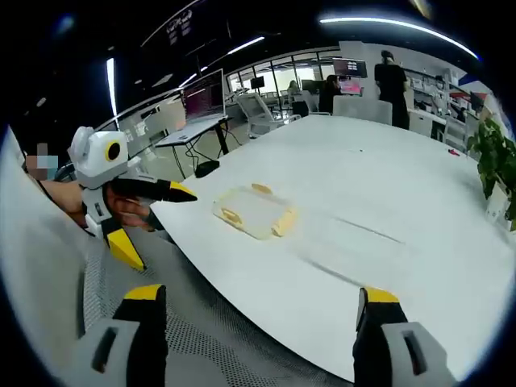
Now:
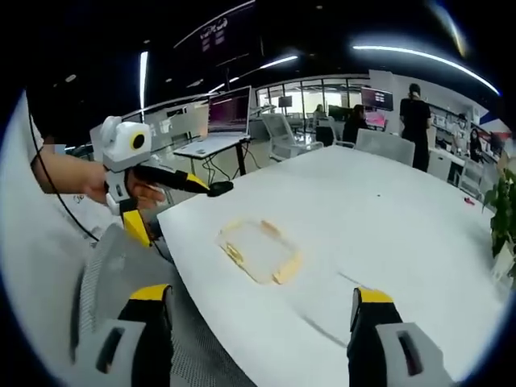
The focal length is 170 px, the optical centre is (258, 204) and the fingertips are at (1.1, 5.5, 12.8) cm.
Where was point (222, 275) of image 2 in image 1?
[222, 240]
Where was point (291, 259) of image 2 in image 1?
[287, 213]
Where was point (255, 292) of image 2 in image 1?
[255, 248]
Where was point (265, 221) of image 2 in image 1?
[256, 184]
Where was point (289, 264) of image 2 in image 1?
[286, 217]
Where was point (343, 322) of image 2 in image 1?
[346, 260]
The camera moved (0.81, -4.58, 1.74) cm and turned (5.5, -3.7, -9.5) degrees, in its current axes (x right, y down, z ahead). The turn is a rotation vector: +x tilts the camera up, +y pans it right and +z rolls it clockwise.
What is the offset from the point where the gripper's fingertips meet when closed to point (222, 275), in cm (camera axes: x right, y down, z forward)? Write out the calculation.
Same point in image 1: (222, 240)
Lens distortion: too large to triangulate
Depth ≈ 29.9 cm
Right of the camera ≈ -7.0 cm
Down from the camera ≈ 13.4 cm
From the fingertips = (right, down, depth) - fingertips = (-7.0, 13.4, 29.9) - (1.1, 5.5, 12.8) = (-8.1, 7.9, 17.1) cm
Would closing now pinch that exact spot? no
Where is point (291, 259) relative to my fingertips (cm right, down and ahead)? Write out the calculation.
Same point in image 1: (287, 213)
Lens distortion: too large to triangulate
Depth ≈ 31.3 cm
Right of the camera ≈ 6.3 cm
Down from the camera ≈ 10.7 cm
From the fingertips = (right, down, depth) - fingertips = (6.3, 10.7, 31.3) - (1.1, 5.5, 12.8) = (5.2, 5.2, 18.5) cm
Would closing now pinch that exact spot? no
